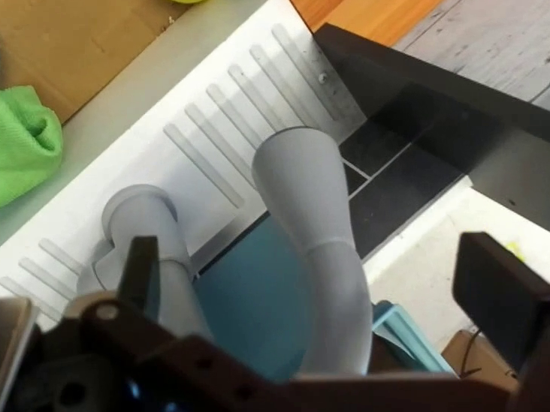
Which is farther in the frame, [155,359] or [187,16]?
[187,16]

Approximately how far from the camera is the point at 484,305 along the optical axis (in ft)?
0.50

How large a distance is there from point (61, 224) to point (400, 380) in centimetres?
29.4

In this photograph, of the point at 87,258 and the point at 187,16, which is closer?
the point at 87,258

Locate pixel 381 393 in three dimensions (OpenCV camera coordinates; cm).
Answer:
(1.7, 3.1, 9.5)

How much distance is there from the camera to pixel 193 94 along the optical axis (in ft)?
1.12

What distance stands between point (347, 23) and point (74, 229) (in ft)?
0.73

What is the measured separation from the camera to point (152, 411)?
94 millimetres

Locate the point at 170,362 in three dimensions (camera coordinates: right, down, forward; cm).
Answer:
(-1.7, 2.6, 8.9)

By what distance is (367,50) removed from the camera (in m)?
0.31

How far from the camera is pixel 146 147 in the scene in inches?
13.56

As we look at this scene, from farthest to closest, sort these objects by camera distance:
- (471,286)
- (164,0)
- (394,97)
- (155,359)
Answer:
1. (164,0)
2. (394,97)
3. (471,286)
4. (155,359)

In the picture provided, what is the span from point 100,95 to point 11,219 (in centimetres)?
12.0

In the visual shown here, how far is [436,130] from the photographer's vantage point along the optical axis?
0.30 m

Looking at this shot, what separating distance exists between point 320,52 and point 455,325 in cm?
140.9

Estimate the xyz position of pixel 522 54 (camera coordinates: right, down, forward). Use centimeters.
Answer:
(13.3, -8.3, 31.3)

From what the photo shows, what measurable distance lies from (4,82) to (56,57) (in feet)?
0.14

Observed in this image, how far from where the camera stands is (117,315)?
0.362 feet

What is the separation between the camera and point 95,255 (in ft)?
1.20

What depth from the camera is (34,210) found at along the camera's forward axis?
1.114ft

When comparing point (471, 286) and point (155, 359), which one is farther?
point (471, 286)

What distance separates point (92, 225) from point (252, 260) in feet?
0.37

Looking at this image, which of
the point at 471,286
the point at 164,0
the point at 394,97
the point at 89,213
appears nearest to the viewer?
the point at 471,286
